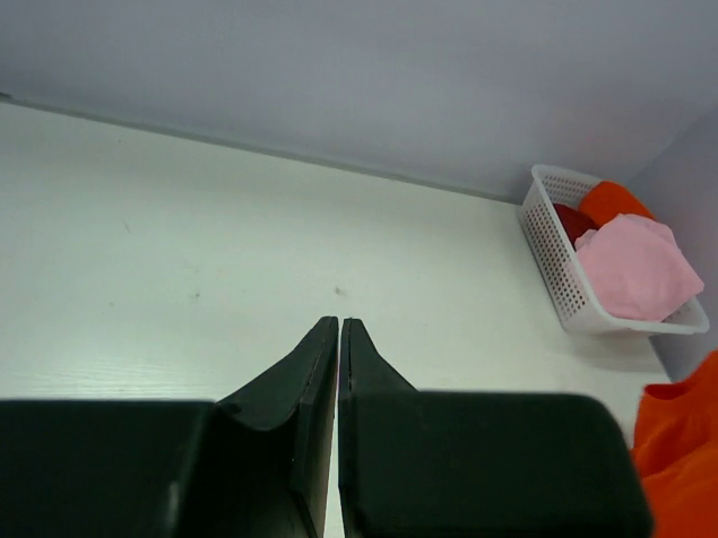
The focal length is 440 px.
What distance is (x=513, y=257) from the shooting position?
0.82 meters

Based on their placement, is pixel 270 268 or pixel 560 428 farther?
pixel 270 268

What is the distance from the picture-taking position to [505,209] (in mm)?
901

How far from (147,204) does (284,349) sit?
0.28 m

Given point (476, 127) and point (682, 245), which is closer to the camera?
point (476, 127)

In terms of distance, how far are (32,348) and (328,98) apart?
521 millimetres

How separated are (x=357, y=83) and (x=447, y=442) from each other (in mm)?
719

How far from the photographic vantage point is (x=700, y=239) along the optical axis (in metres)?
0.81

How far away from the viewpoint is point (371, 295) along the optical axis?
65.1cm

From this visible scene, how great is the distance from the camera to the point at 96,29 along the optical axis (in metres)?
0.57

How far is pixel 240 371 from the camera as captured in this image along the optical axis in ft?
1.69

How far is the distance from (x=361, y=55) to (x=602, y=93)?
42.9 cm

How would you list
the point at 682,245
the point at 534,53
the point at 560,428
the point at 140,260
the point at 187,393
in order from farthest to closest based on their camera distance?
1. the point at 682,245
2. the point at 534,53
3. the point at 140,260
4. the point at 187,393
5. the point at 560,428

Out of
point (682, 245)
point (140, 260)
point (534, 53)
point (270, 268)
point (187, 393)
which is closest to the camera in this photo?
point (187, 393)

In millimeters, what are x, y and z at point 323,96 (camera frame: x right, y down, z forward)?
(-55, -271, 696)

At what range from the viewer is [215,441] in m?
0.04

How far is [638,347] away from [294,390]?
0.90m

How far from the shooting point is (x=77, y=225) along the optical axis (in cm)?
54.4

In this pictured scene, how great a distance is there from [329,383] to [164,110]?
2.336 ft

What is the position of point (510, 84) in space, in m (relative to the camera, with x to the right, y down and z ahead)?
(0.246, -0.301, 0.721)

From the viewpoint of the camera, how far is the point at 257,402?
0.08 meters

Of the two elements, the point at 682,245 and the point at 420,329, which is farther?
the point at 682,245

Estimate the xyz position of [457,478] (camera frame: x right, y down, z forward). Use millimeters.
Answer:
(7, 15, 31)
